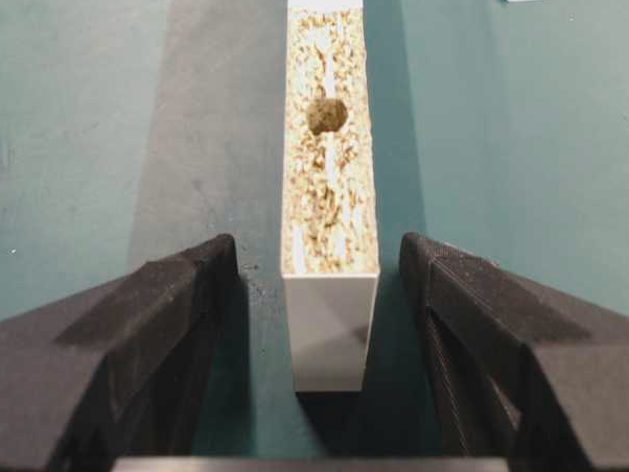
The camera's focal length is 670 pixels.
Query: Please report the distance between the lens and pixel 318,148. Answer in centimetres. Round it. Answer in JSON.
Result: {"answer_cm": 13}
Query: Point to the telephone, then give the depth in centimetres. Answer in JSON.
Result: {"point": null, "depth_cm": null}
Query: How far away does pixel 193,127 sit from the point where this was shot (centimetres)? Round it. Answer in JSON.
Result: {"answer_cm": 21}
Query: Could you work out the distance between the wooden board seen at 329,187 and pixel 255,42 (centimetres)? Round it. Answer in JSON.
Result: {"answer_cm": 13}
